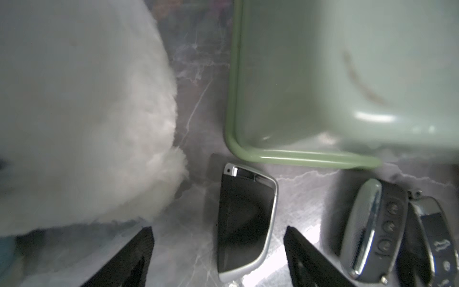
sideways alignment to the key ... Right by 1.5 cm
